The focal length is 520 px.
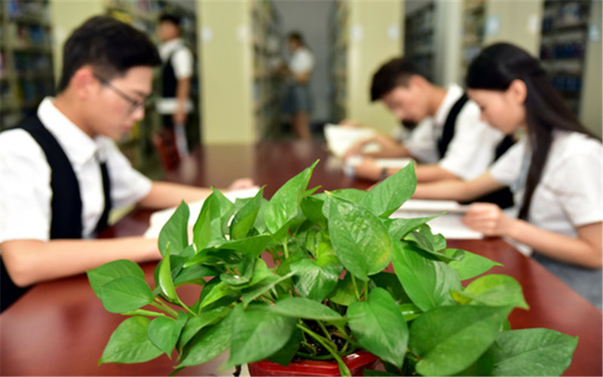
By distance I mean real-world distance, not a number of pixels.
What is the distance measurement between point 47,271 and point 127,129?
589mm

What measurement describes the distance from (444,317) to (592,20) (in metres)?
5.53

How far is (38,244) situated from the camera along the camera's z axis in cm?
100

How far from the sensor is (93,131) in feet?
4.61

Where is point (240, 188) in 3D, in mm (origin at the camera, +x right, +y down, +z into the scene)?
(-179, 1, 1524)

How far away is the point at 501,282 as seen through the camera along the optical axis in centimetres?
39

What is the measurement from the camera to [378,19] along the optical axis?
4500 mm

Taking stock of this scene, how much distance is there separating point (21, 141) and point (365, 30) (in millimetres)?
3790

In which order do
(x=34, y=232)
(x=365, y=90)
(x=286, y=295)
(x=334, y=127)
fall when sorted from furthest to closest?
(x=365, y=90) > (x=334, y=127) > (x=34, y=232) > (x=286, y=295)

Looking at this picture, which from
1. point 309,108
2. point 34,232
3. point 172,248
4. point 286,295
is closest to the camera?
point 286,295

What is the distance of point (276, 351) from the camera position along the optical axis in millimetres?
397

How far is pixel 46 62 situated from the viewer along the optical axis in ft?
17.1

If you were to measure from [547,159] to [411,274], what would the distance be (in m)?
1.13

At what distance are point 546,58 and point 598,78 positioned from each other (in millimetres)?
1067

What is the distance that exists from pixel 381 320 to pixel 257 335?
0.09 m

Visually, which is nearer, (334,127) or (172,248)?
(172,248)

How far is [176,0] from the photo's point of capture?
764 centimetres

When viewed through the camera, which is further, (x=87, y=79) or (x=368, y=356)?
(x=87, y=79)

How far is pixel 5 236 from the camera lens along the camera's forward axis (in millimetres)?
1002

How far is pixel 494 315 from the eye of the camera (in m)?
0.34

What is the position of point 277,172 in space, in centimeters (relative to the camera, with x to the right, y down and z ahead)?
(-9, -6, 201)

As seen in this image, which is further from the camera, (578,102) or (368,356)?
(578,102)

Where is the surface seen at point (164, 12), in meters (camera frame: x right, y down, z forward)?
(-1.79, -2.30, 6.82)
